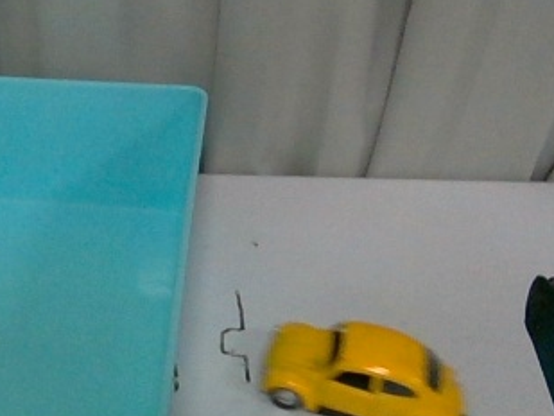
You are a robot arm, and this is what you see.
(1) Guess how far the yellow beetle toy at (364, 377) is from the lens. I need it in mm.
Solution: 394 millimeters
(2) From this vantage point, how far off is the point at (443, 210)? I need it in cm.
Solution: 56.8 centimeters
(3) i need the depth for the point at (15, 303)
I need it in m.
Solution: 0.437 meters
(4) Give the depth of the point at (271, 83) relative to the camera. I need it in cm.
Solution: 52.1 centimeters
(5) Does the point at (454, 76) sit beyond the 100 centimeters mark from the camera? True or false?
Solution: False
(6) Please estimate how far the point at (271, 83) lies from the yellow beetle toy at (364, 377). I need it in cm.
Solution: 22.4 centimeters
